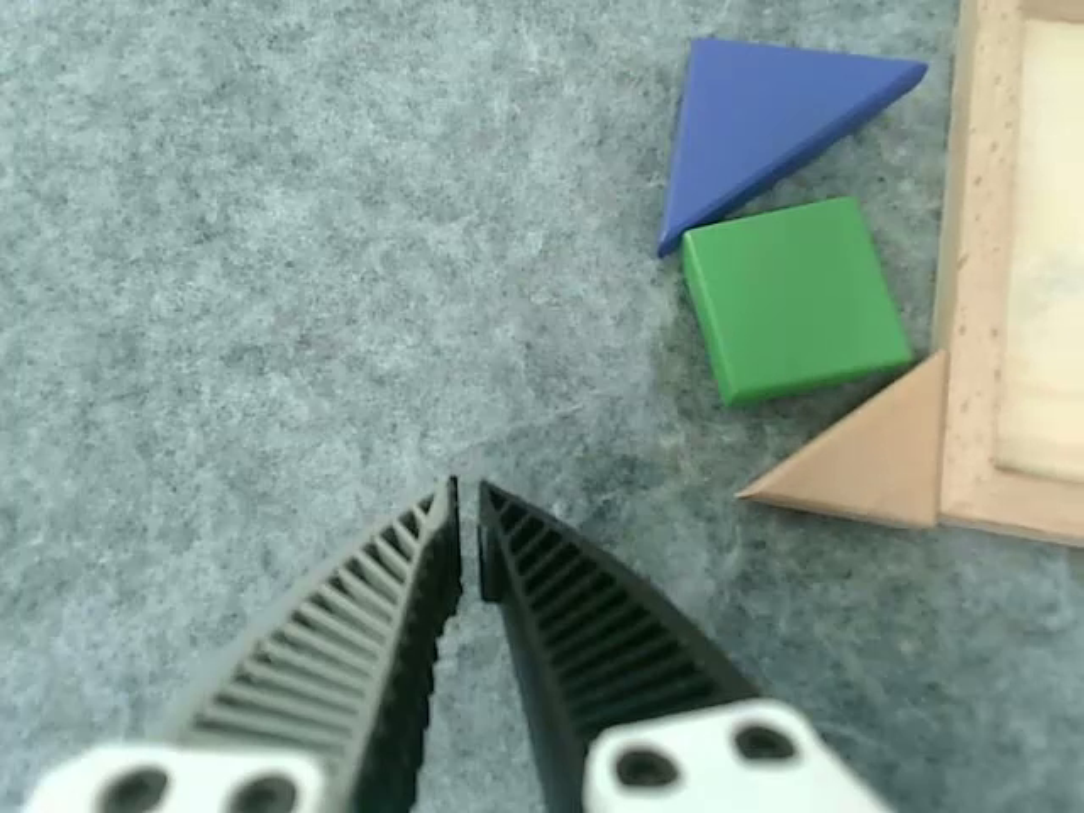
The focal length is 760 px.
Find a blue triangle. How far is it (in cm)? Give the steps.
Position in the image: (771, 110)
Opposite edges: (712, 38), (799, 169)
Span in the image = sqrt((799 - 712)**2 + (169 - 38)**2) = 157 px
Actual span ~ 3.3 cm
Distance = focal length * actual span / span in the image = 760 * 3.3 / 157 = 16.0 cm
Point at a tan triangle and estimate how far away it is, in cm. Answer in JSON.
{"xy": [873, 466], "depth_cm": 13.9}
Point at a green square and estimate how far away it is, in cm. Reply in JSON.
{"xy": [795, 297], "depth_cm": 14.6}
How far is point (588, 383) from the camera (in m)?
0.155
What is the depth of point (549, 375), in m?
0.156
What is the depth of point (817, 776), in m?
0.069
